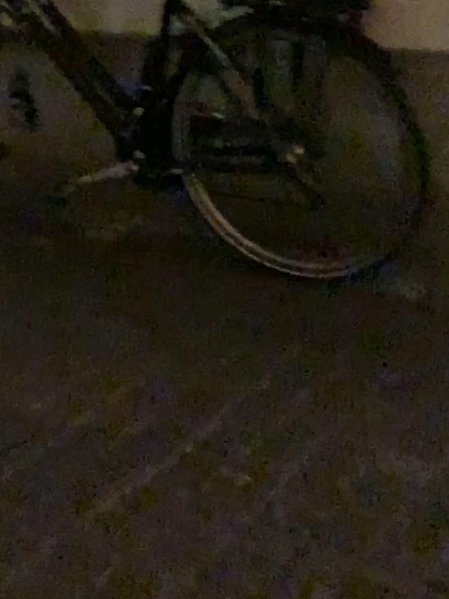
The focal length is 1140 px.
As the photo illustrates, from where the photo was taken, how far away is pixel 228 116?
3067mm

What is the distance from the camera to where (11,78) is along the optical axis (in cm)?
351

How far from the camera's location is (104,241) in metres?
3.21

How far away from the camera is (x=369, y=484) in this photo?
211cm

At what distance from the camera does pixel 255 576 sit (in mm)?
1889

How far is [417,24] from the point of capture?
270cm

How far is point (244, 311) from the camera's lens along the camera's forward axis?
2.79 meters

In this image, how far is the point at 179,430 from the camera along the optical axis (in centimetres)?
229

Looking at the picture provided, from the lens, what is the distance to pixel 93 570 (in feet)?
6.28
